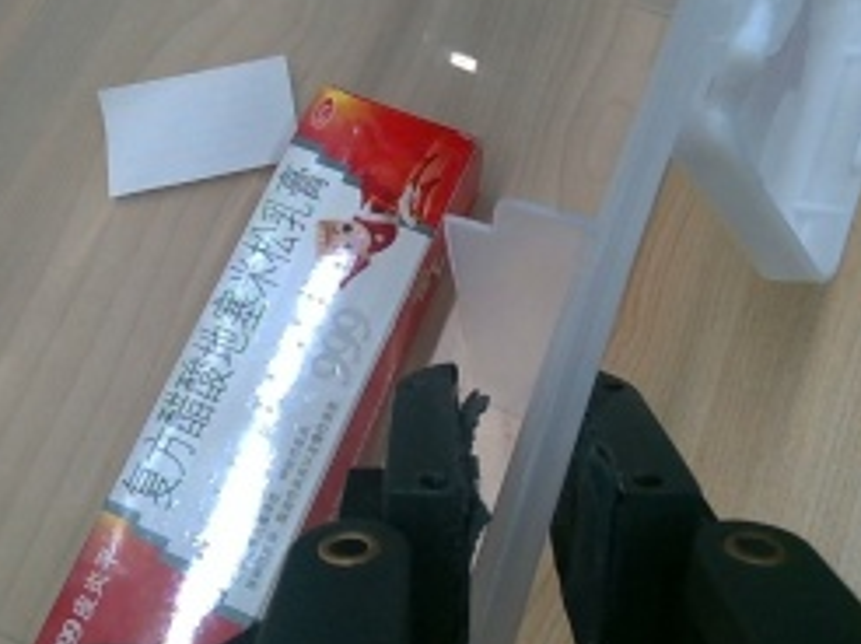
What's the distance from my viewpoint to the white paper slip?
20.7 cm
